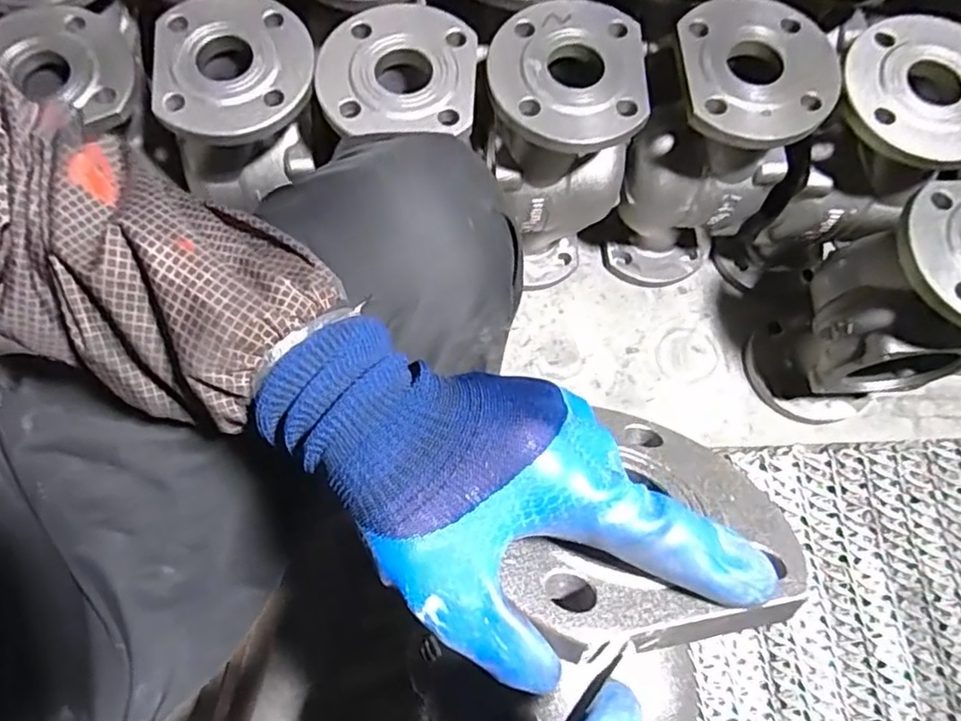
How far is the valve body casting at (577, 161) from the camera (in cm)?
68.6
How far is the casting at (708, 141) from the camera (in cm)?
69.4
